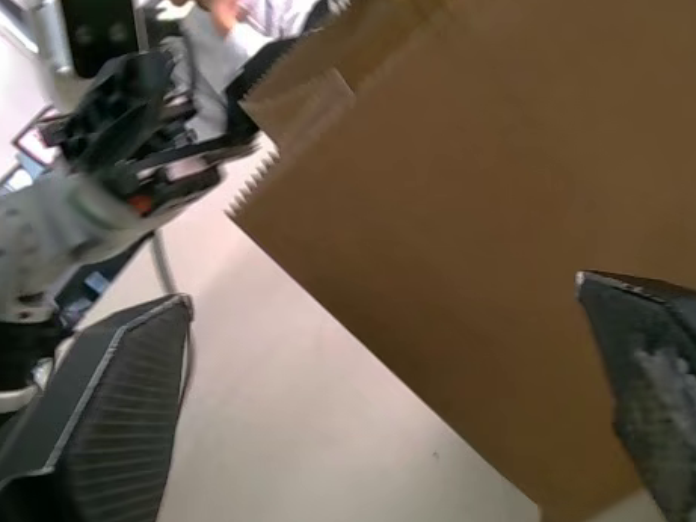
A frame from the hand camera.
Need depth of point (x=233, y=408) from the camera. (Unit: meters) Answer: 0.352
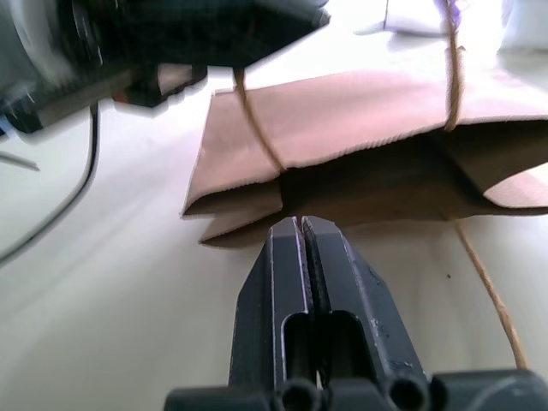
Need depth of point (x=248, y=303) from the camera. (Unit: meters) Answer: 0.066
